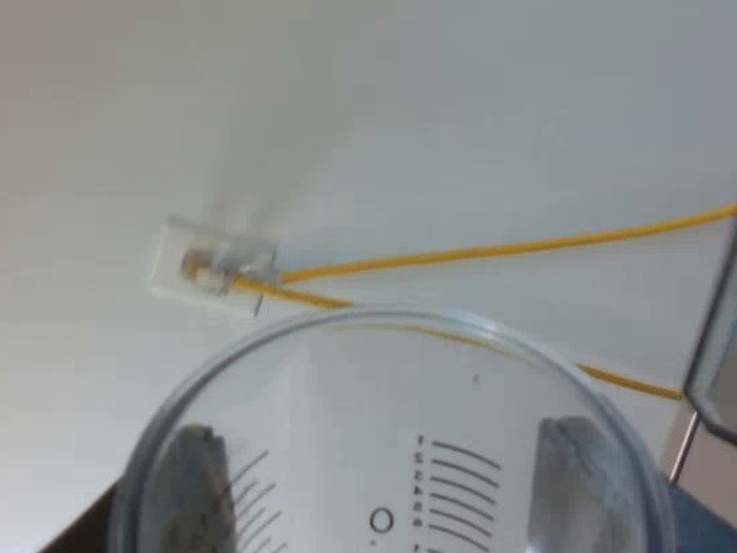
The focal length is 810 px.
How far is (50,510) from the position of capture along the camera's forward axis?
2.929ft

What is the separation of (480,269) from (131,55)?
1.417 ft

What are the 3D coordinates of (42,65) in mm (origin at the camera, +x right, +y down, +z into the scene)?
(-328, -213, 833)

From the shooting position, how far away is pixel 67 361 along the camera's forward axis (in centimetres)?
87.4

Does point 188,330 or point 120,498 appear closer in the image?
point 120,498

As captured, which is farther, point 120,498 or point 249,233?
point 249,233

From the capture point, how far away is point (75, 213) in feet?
2.81

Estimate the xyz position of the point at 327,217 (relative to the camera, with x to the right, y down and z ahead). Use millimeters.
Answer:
(-45, -64, 887)

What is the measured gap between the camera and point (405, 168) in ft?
2.91

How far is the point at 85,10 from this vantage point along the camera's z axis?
830mm

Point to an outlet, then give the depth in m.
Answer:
(213,267), 0.868 m

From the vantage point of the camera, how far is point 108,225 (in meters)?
0.86

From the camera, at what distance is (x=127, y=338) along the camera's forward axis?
0.88 meters

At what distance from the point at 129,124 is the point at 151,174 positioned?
54 mm

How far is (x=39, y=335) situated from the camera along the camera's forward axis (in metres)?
0.87

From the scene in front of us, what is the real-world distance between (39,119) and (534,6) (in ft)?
1.72

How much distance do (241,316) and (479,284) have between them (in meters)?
0.27

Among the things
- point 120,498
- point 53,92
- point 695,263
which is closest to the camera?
point 120,498

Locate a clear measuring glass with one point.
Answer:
[381,345]
